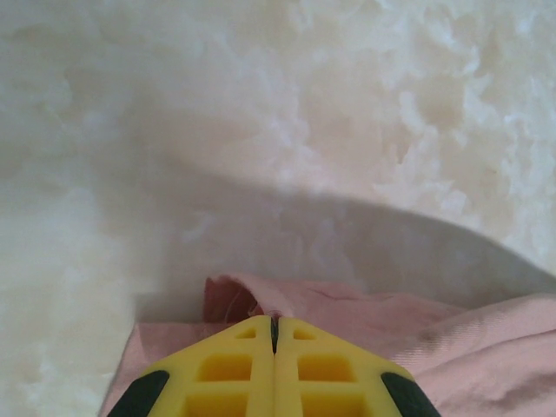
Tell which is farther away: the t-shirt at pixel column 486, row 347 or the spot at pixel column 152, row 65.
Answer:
The t-shirt at pixel column 486, row 347.
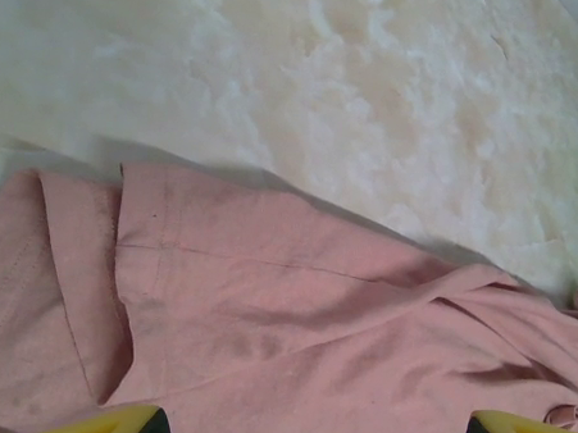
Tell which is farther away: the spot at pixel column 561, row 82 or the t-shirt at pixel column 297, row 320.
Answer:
The spot at pixel column 561, row 82.
